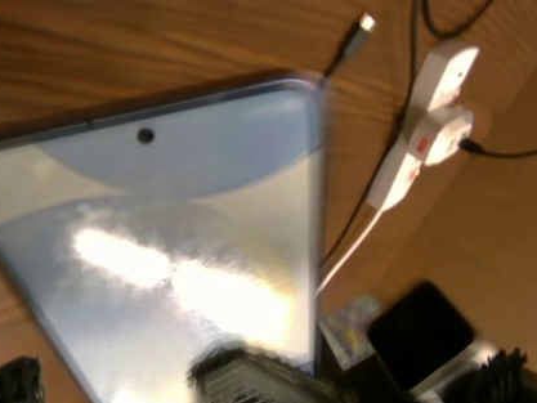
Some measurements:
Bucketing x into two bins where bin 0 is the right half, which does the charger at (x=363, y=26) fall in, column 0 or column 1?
column 0
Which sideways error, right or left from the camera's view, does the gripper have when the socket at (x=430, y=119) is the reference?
left
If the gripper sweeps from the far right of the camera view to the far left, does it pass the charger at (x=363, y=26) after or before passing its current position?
before
